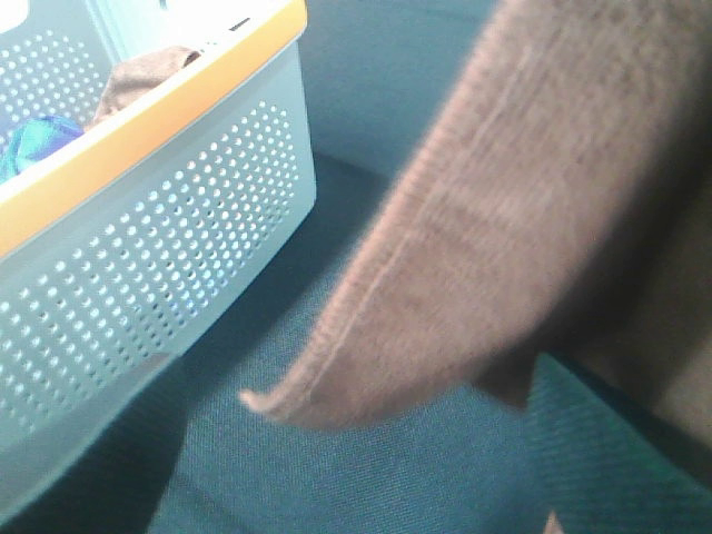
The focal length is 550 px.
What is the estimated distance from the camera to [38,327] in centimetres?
28.2

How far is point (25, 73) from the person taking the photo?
0.47 meters

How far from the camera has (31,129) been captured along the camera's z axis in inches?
18.01

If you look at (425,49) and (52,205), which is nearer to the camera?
(52,205)

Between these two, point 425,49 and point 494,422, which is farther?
point 425,49

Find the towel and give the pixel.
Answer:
(501,223)

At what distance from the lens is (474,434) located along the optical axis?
0.36 metres

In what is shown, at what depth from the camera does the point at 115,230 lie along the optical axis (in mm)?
295

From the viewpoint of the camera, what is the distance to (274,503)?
34.2cm

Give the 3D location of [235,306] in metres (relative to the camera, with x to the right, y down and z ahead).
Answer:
(-0.097, 0.047, 0.446)

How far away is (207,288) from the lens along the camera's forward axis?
383mm

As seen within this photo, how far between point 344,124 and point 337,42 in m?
0.19

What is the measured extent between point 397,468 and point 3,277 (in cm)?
24.2

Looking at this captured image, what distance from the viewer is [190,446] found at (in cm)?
37.2

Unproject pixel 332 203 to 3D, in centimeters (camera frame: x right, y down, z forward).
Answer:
(-2.3, -4.2, 51.8)

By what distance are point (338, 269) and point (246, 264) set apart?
0.08 m
